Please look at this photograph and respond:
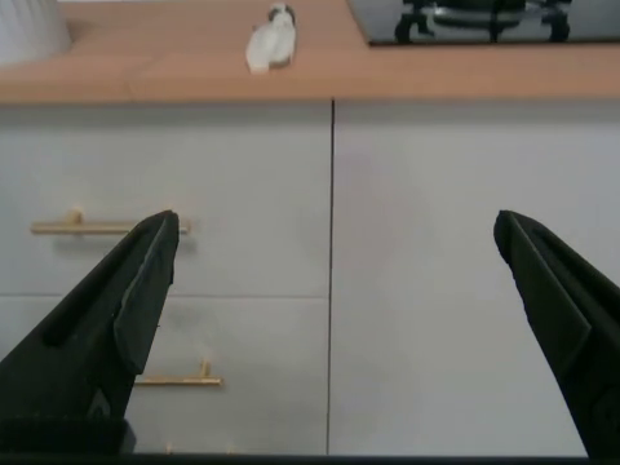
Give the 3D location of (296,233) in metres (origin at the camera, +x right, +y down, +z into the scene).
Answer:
(-0.013, 0.001, 0.406)

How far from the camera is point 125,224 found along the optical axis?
39.9 cm

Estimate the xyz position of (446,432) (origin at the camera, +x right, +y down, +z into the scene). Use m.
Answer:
(0.211, 0.309, 0.648)

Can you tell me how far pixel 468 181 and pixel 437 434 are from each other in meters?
0.462

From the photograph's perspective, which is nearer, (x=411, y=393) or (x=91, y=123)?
(x=91, y=123)

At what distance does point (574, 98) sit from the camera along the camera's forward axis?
0.317m

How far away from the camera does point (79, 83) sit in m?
0.314

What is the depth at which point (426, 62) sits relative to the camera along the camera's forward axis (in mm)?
350

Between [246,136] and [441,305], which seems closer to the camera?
[246,136]

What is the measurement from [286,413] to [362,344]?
7.37 inches

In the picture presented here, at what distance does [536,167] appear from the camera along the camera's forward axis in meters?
0.360

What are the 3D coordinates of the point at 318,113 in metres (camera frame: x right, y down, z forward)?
(0.006, -0.092, 0.325)

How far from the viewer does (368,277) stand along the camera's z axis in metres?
0.444

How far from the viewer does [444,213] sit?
15.43 inches

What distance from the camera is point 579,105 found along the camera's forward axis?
0.322 meters

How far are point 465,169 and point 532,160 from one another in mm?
56

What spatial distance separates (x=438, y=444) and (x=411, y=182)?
0.506 metres

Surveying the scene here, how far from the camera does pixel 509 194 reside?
14.89 inches

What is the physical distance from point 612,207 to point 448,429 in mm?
421

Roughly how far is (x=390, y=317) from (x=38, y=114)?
0.393 metres
